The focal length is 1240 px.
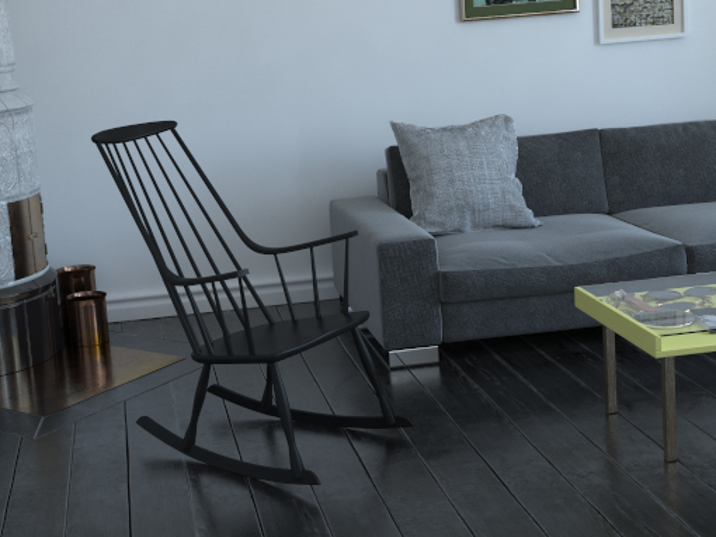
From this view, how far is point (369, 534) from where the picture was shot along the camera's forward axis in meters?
3.26

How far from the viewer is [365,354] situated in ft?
12.8

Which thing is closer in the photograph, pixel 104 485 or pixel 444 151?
pixel 104 485

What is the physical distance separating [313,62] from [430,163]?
825 mm

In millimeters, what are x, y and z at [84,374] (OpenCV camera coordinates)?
(-1051, 406, 4755)

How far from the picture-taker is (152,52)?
17.4 feet

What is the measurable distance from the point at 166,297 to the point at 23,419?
4.41 feet

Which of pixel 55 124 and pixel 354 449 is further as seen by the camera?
pixel 55 124

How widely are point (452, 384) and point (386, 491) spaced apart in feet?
3.08

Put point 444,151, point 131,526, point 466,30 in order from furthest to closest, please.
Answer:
point 466,30 → point 444,151 → point 131,526

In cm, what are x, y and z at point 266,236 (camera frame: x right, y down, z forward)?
(-42, -14, 558)

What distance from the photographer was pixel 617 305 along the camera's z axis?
474 inches

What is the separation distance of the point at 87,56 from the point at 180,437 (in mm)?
2097

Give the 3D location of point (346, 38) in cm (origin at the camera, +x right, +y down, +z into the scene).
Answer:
(-5, -103, 547)

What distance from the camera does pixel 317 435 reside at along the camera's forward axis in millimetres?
3990

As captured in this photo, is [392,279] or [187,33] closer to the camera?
[392,279]

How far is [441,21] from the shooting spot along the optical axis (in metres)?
5.54

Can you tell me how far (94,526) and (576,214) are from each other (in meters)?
2.72

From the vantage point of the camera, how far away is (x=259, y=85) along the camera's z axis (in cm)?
543

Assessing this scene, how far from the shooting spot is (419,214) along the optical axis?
16.4ft

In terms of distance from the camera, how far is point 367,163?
560 cm

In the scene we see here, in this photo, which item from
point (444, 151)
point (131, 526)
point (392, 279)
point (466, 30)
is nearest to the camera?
point (131, 526)

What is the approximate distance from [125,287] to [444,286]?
1.66 m
